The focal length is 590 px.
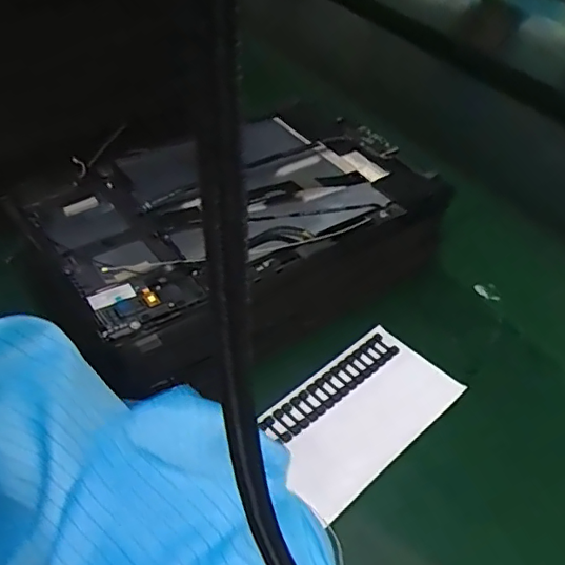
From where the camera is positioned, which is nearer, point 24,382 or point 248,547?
point 248,547

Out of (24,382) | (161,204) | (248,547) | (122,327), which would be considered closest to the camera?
(248,547)

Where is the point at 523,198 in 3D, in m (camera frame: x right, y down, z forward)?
(0.416, -0.145, 1.020)

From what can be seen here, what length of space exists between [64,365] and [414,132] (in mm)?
792

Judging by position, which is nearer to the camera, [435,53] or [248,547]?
[248,547]

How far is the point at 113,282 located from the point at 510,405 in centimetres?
24.3

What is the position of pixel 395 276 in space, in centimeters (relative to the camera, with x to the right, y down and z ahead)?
(7.9, -0.4, 41.5)

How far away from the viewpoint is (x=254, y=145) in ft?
1.32

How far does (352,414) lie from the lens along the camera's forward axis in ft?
1.12

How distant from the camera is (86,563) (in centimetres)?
20.8

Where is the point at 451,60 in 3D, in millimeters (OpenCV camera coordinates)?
(256, -335, 899)

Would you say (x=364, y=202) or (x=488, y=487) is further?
(x=364, y=202)

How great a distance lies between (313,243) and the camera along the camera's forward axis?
1.110 ft

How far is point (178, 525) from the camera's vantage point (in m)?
0.21

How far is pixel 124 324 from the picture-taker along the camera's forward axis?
290mm

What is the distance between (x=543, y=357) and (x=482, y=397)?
0.06 m

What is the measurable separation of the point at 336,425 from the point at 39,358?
0.17 meters

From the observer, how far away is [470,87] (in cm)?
91.7

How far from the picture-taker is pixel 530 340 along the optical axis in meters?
0.40

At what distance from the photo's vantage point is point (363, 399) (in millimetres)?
352

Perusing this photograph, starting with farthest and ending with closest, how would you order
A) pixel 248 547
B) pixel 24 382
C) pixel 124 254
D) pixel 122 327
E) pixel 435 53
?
1. pixel 435 53
2. pixel 124 254
3. pixel 122 327
4. pixel 24 382
5. pixel 248 547

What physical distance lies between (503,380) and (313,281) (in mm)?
137

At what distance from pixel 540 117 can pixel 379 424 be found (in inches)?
30.04
